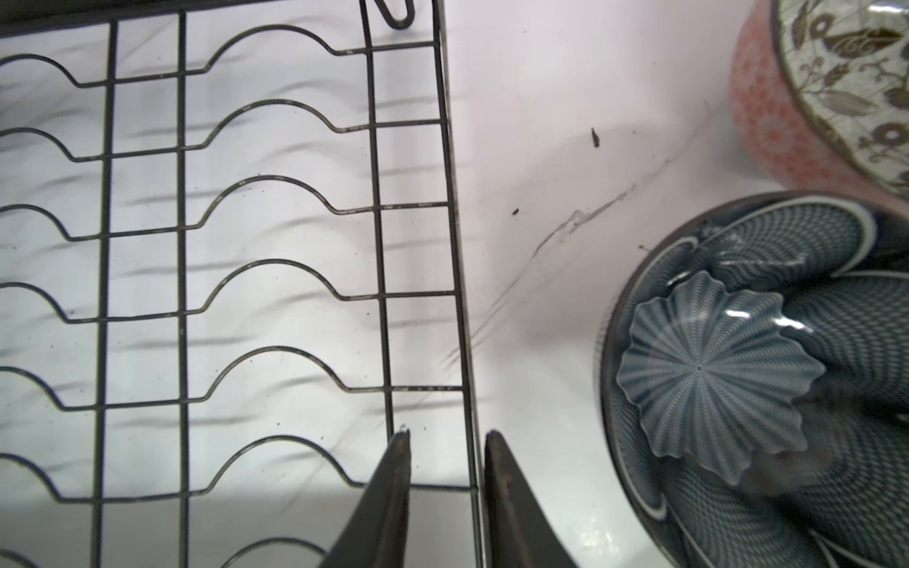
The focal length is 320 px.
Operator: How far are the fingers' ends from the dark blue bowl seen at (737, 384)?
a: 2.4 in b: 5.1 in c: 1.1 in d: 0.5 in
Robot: b
